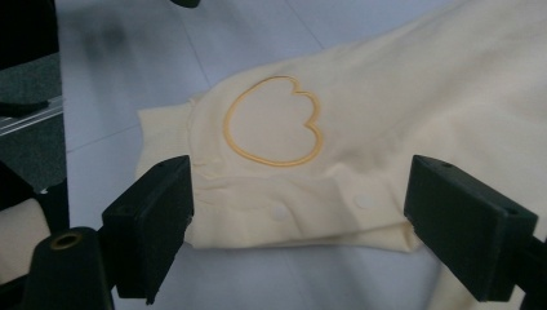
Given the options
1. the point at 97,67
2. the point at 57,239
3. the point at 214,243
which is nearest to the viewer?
the point at 57,239

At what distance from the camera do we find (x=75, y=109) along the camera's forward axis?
20.6 centimetres

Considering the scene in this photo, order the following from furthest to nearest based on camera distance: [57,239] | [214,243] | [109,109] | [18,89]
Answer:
[18,89] > [109,109] > [214,243] > [57,239]

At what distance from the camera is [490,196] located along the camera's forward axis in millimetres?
69

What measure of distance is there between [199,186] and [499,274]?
0.399 ft

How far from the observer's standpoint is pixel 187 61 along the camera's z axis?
0.729 ft

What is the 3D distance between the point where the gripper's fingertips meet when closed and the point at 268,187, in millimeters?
37

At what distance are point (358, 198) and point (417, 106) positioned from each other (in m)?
0.062

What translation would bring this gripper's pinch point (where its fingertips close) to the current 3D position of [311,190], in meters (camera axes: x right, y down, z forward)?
(0.011, 0.012, 0.032)

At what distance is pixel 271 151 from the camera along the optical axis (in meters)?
0.158

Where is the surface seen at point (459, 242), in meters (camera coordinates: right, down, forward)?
(0.050, 0.023, 0.074)

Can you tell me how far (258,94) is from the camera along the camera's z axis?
0.175 metres

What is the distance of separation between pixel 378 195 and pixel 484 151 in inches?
2.49

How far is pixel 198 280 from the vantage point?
14.4cm

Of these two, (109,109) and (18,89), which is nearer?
(109,109)

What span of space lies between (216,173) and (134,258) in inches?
3.37

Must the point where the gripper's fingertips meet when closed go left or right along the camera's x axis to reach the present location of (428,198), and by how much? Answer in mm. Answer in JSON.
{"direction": "right", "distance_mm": 39}

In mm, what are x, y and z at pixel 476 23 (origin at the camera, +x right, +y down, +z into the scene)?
(124, -79, 169)

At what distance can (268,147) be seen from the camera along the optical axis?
0.523 ft

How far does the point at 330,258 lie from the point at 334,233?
0.061ft

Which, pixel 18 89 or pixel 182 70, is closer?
pixel 182 70

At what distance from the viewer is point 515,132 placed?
6.11 inches

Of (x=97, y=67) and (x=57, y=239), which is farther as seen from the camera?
(x=97, y=67)

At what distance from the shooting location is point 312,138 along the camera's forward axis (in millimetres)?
155

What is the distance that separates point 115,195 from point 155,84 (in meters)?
0.089

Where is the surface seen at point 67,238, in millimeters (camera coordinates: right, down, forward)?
(-47, 19, 64)

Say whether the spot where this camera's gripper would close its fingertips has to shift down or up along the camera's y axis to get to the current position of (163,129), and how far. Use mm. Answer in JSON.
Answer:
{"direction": "up", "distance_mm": 21}
